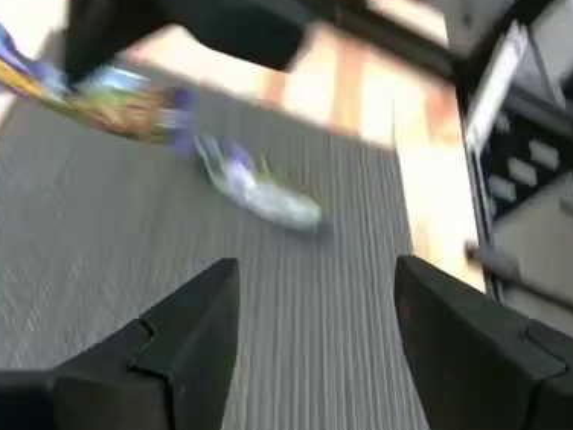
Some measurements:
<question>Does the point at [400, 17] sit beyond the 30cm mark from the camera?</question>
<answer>yep</answer>
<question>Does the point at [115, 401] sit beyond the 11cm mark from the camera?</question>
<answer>nope</answer>
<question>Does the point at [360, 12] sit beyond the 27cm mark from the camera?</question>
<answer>yep</answer>
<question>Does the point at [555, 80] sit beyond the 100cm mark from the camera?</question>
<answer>yep</answer>
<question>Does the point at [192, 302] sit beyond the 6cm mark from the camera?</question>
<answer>yep</answer>
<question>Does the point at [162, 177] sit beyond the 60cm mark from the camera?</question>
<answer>nope</answer>
